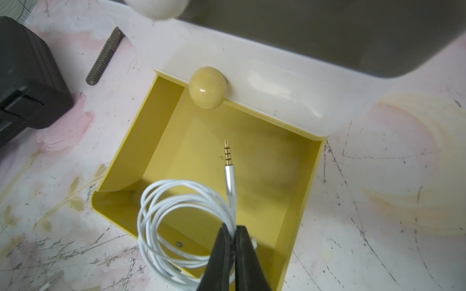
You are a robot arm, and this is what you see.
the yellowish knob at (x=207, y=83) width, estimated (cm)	3
